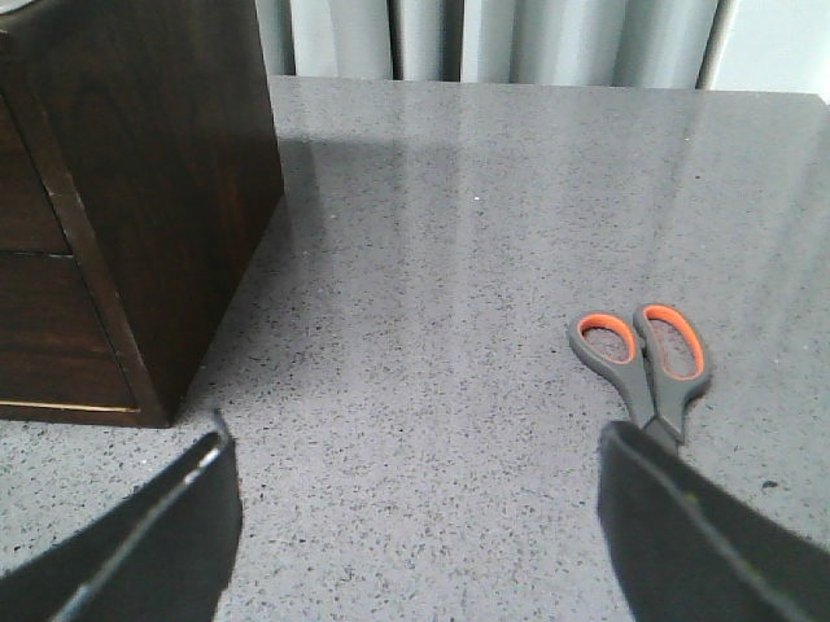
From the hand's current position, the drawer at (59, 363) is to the left.
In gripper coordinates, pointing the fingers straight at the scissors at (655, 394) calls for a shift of 13.1 centimetres right and 10.2 centimetres down.
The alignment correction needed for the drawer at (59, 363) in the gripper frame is 17.4 centimetres left and 6.9 centimetres down.
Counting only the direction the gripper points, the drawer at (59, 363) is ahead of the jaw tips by 18.5 centimetres.
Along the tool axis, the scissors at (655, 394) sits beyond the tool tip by 20.8 centimetres.
